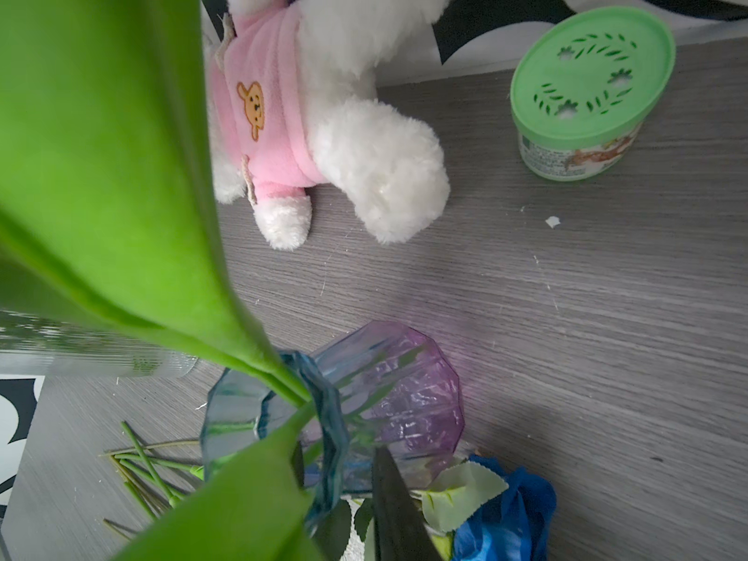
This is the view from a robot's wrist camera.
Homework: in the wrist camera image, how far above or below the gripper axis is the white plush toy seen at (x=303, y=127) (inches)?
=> 3.2in up
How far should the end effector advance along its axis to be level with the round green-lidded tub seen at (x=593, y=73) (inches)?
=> 4.9in
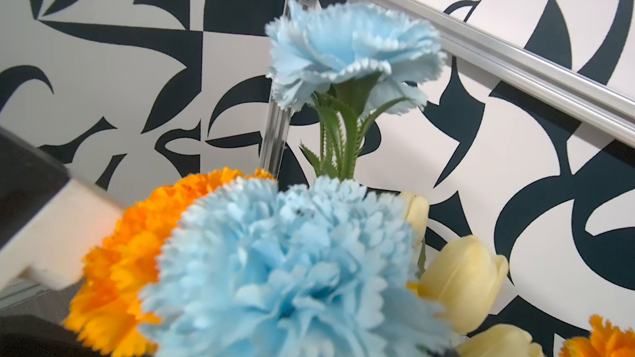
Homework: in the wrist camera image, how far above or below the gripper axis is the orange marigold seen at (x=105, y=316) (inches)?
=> 0.8in up
